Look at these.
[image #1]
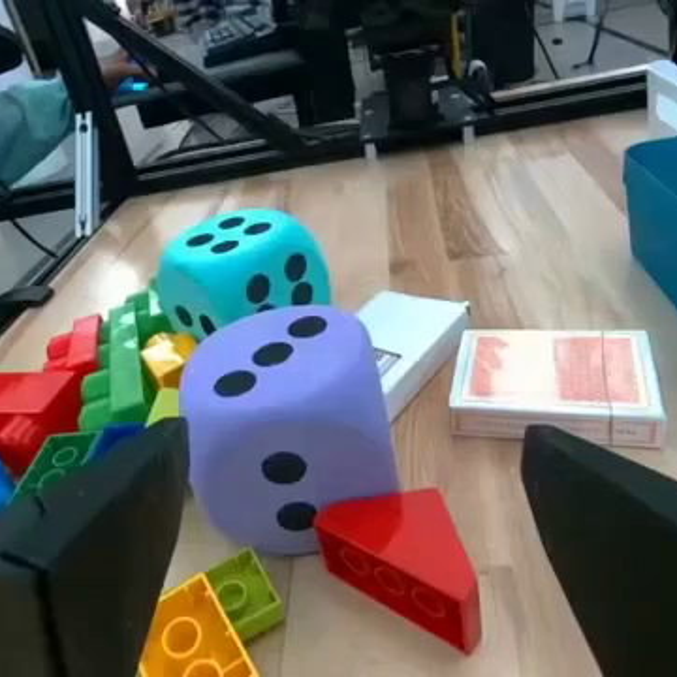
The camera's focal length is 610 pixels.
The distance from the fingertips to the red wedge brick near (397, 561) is 120 mm.
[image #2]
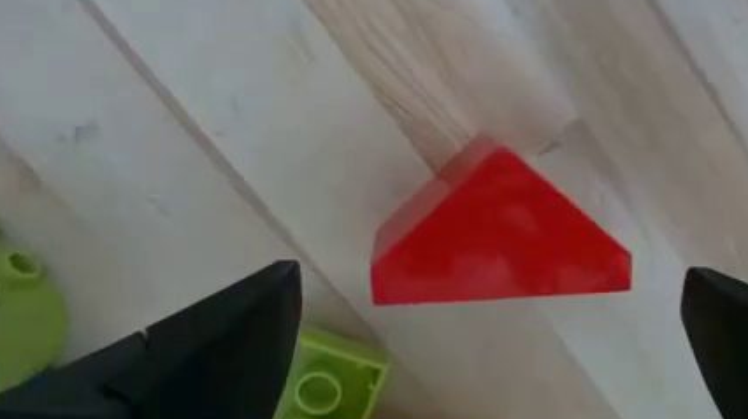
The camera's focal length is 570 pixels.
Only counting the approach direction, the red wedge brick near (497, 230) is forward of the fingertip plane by 25 mm.
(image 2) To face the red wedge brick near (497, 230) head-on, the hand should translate 3 mm to the right and 0 mm up.
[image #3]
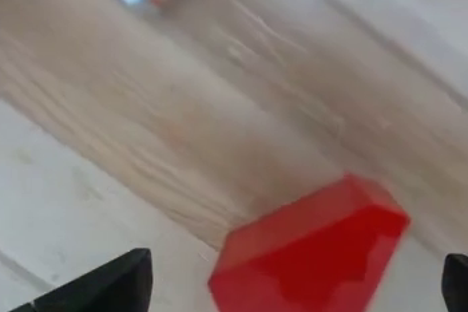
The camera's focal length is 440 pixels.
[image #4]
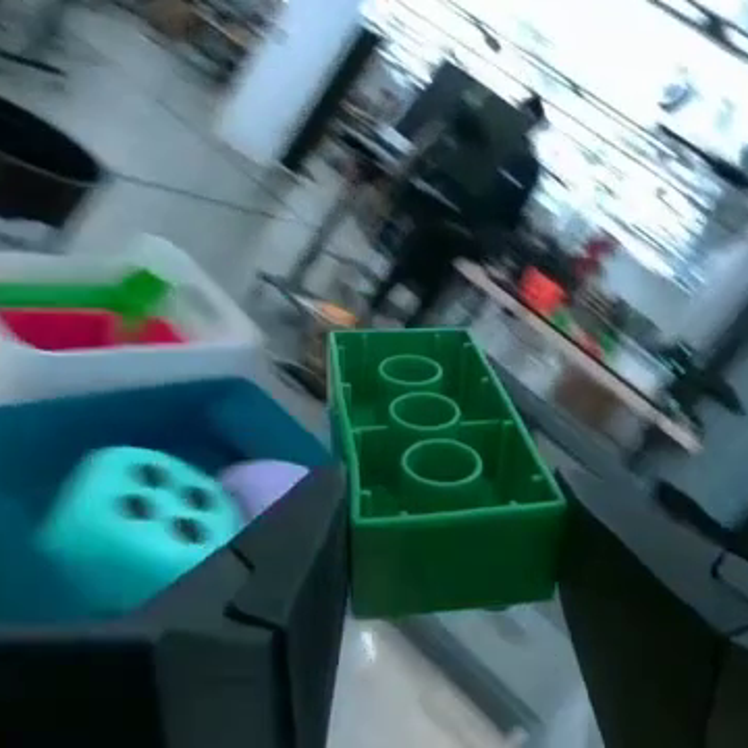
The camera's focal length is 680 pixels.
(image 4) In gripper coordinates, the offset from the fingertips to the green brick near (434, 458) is 3 mm to the left, 6 mm up and 1 mm forward.
